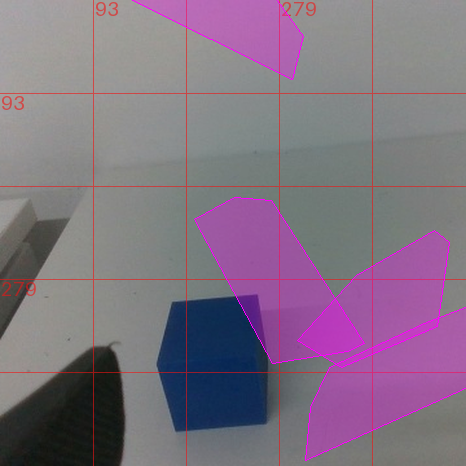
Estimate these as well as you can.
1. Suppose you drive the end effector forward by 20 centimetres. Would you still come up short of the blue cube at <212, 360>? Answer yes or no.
no
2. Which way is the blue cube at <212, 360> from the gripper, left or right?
left
